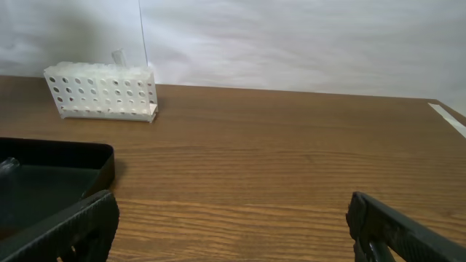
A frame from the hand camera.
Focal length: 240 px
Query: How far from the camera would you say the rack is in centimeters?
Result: 43.5
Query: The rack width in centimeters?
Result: 10.2
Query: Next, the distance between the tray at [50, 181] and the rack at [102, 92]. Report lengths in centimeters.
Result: 18.2
